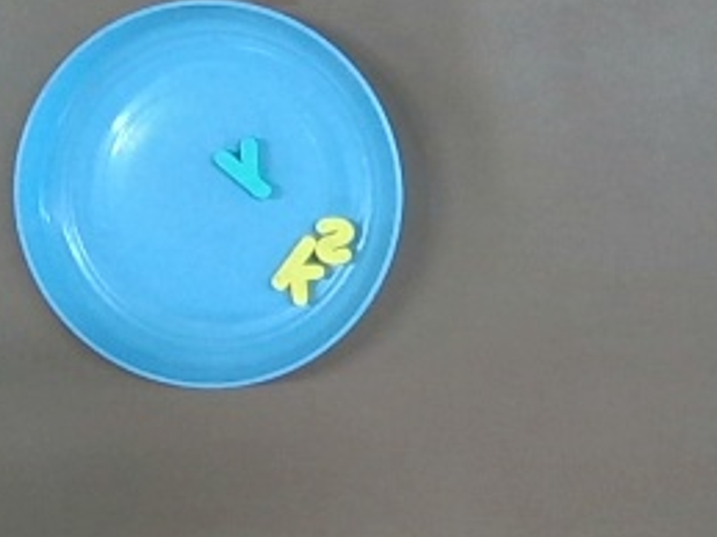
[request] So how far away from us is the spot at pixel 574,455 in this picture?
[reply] Somewhere near 57.8 cm.
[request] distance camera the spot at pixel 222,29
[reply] I'd say 55.0 cm.
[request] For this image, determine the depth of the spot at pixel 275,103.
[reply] I'd estimate 55.9 cm.
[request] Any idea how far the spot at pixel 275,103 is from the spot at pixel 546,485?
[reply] It's about 25.0 cm.
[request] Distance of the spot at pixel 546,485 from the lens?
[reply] Around 58.1 cm.
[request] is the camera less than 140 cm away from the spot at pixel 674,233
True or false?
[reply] true
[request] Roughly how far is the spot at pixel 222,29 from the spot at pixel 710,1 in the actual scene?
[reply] approx 25.4 cm
